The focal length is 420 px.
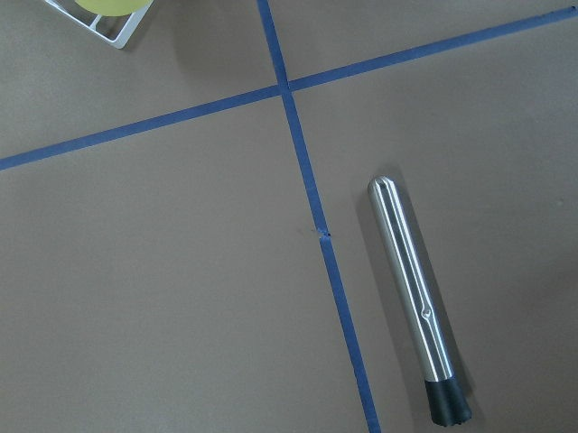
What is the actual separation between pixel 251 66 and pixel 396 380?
0.996ft

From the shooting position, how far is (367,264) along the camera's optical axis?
36.6 cm

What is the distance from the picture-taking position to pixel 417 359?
36.1 centimetres

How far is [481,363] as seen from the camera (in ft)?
1.178

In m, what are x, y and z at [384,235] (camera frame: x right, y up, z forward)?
(0.080, -0.014, 0.355)

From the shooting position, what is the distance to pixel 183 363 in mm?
369

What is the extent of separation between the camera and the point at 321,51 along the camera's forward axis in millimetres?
375

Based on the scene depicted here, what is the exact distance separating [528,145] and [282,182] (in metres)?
0.217

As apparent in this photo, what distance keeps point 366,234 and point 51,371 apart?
305 mm

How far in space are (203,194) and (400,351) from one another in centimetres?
22.0

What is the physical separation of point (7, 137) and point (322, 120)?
0.945 ft

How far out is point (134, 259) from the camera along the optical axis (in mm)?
374

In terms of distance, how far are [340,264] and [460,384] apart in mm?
139

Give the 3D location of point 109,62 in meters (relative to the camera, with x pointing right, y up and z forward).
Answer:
(-0.164, 0.142, 0.382)

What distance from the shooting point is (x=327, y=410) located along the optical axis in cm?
36.2

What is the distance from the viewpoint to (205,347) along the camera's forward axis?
368 mm

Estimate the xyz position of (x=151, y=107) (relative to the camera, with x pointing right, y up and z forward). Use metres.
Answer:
(-0.125, 0.100, 0.379)

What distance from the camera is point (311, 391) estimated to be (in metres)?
0.363
